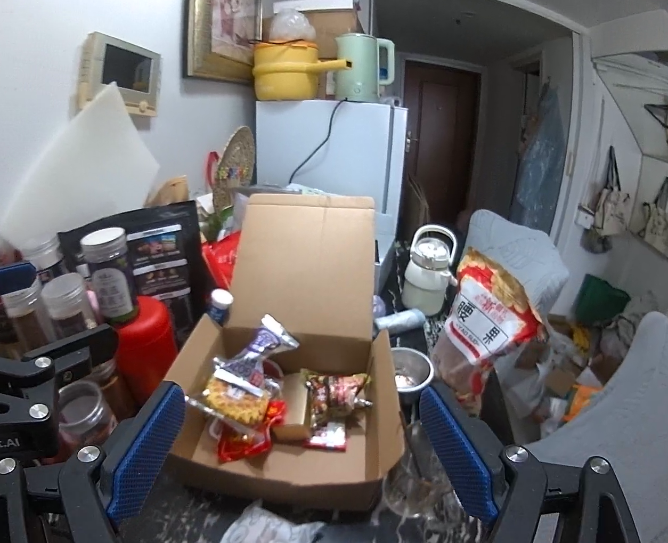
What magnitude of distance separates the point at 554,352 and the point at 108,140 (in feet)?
6.906

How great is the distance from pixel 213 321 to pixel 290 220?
0.214m

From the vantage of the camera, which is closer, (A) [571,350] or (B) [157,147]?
(B) [157,147]

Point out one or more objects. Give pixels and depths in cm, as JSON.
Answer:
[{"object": "brown packet", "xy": [336, 390], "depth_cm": 41.8}, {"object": "steel bowl", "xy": [408, 374], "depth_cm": 52.9}, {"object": "white packet", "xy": [273, 542], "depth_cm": 24.2}]

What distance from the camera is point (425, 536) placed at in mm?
284

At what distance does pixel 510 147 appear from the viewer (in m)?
2.755

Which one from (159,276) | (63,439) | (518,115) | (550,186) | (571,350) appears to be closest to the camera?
(63,439)

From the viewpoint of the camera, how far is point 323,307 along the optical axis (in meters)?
0.504

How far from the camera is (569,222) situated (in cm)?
160.1

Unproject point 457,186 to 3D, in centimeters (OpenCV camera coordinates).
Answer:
(151.4, -104.6, 372.2)

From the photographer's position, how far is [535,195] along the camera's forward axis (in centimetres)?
181.4

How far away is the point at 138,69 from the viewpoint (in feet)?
1.614

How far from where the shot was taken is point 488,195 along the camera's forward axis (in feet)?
10.622

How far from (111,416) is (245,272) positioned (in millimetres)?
308

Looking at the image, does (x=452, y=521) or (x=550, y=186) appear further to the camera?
(x=550, y=186)

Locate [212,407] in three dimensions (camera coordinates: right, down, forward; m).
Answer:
(-0.149, 0.169, 0.362)

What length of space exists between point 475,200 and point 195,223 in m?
3.671

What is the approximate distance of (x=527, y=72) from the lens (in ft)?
7.376
